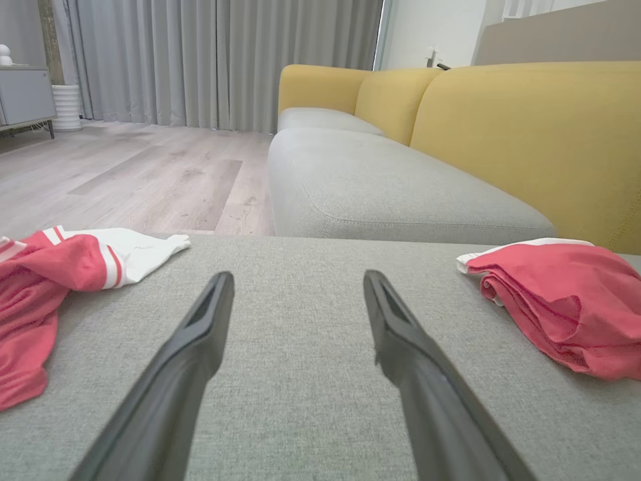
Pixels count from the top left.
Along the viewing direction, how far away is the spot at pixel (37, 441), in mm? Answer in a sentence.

The distance between the lens and the spot at pixel (37, 441) is 146 mm.

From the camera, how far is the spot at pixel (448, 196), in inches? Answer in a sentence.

In camera coordinates, the spot at pixel (448, 196) has a depth of 28.2 in.

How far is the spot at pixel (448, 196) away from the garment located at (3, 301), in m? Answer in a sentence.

Taking depth into account, the spot at pixel (448, 196) and the garment located at (3, 301) are 0.720 m apart.

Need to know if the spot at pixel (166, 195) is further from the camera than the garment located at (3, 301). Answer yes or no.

yes

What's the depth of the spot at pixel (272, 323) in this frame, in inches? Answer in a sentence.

The depth of the spot at pixel (272, 323) is 9.7 in.

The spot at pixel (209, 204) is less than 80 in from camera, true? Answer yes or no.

yes

